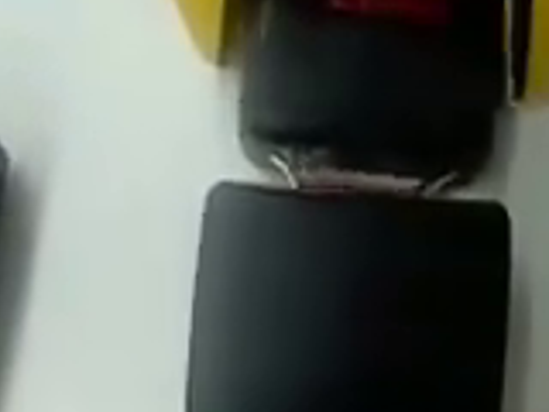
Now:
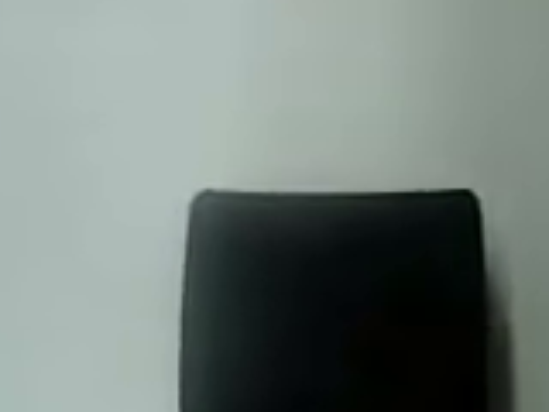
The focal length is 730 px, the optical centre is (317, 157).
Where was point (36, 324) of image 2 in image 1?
out of view
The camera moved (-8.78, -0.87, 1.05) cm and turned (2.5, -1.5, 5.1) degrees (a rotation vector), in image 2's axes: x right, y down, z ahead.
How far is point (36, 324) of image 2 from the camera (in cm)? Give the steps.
In image 1: out of view, so can't triangulate
Depth by eye: about 14.1 cm
